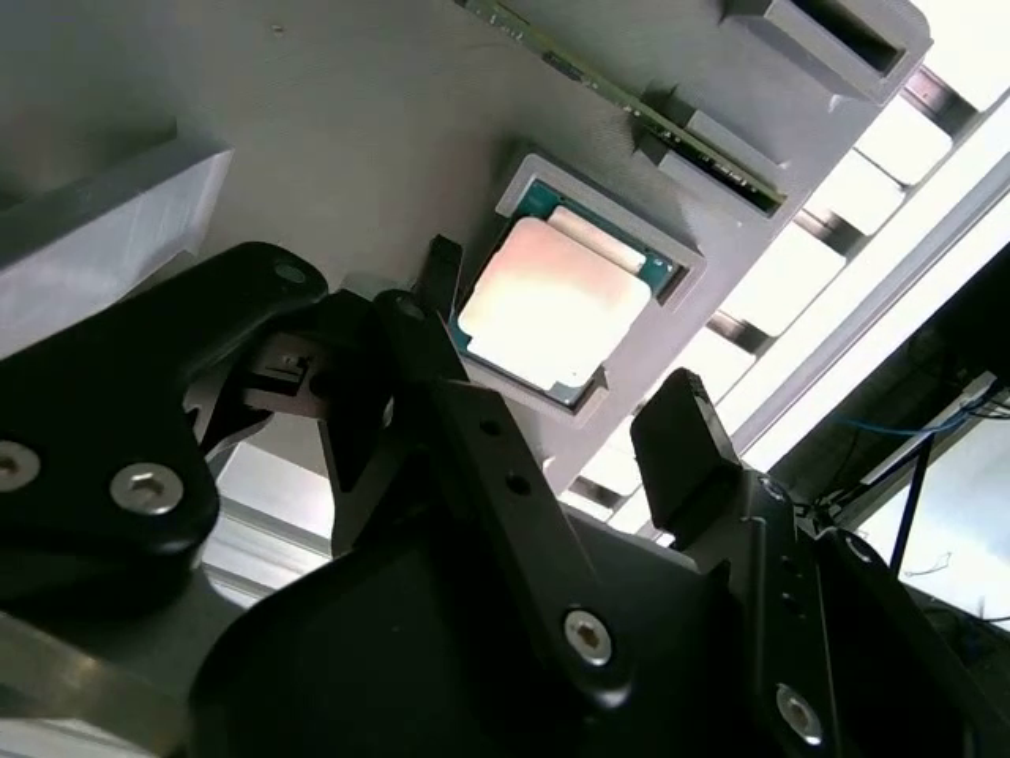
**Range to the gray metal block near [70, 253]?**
113 millimeters.

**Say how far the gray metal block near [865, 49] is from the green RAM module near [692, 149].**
41 millimeters.

